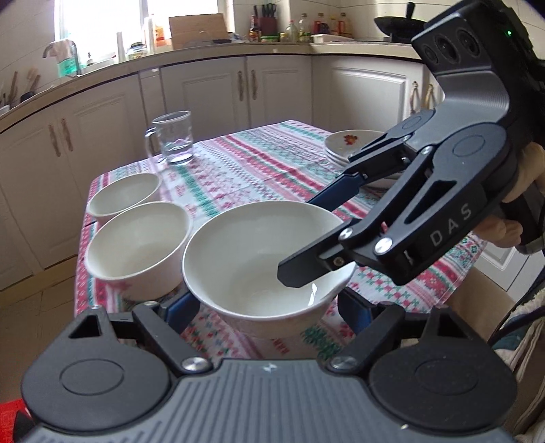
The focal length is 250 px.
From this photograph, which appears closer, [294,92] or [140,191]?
[140,191]

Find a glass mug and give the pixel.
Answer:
(172, 138)

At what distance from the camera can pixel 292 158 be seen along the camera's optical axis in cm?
45.4

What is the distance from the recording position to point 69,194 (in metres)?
0.82

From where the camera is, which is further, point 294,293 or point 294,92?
point 294,92

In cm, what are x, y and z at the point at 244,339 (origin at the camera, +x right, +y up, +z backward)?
(-1.9, -8.4, -18.0)

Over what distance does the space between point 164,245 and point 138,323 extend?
7.20 inches

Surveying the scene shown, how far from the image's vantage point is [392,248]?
75 mm

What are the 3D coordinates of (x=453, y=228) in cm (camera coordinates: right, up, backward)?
(6.2, 0.0, -6.9)

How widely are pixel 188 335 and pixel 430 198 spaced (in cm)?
18.8

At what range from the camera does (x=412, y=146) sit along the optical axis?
0.12 metres

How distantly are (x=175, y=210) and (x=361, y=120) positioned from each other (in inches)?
40.26

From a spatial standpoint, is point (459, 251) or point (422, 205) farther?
point (459, 251)

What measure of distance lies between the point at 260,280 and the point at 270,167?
11.31 inches

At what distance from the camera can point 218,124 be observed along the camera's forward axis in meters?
1.05

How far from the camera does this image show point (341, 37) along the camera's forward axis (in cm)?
110.2

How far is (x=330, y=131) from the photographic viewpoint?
1.21 metres

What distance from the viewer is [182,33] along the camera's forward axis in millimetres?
1047
